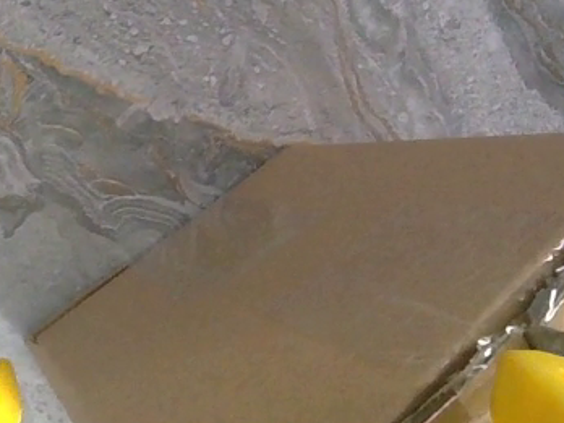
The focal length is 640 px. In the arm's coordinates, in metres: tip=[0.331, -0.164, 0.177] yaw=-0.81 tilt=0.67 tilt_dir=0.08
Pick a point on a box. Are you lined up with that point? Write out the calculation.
Box: pixel (279, 376)
Spot straight below the gripper: (59, 265)
Error right in the picture: about 0.020 m
Error up in the picture: about -0.008 m
Picture right, in the arm's axes = (cos(yaw), sin(yaw)) = (cos(-0.81), sin(-0.81)) = (0.689, -0.724)
Picture up, in the arm's axes = (-sin(yaw), cos(yaw)) = (0.724, 0.689)
Move = error right * picture right + error up * picture up = 0.020 * (0.689, -0.724) + (-0.008) * (0.724, 0.689) = (0.008, -0.020) m
Target = tip + move = (0.331, -0.164) + (0.008, -0.020) = (0.339, -0.184) m
Distance to move = sqrt(0.008^2 + (-0.020)^2) = 0.022 m
Lined up (within 0.02 m)? 0.022 >= 0.02, so no
